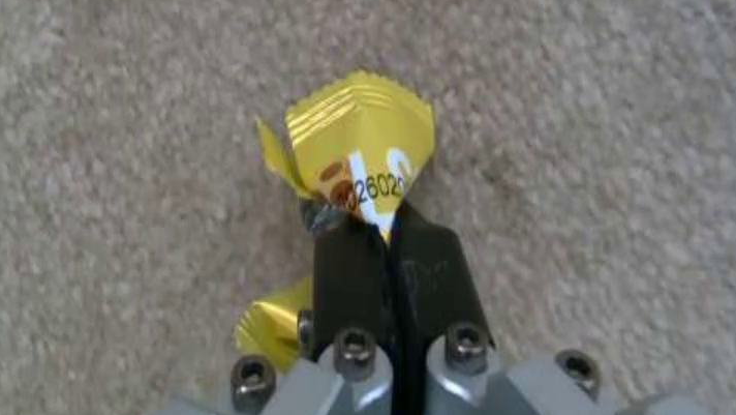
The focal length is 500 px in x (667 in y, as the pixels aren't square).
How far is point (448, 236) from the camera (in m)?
0.11
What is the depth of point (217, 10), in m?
0.12
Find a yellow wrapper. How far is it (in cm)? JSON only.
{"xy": [362, 129], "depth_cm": 11.5}
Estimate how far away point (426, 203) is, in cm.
12.6
